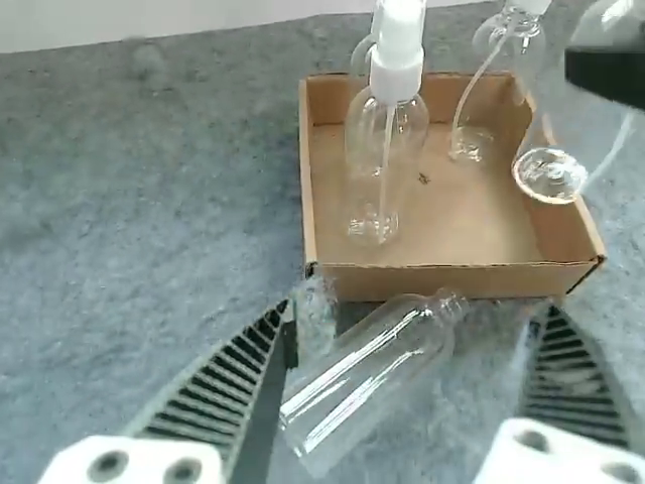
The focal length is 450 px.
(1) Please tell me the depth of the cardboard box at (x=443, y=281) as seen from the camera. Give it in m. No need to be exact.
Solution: 0.24m
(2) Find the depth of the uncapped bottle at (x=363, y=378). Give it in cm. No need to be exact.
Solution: 23cm
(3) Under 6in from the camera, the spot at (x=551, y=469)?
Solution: yes
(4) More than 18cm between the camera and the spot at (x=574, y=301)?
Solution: yes
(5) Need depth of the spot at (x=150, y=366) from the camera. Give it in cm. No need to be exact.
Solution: 23cm
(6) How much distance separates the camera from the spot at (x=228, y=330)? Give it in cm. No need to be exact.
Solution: 25cm
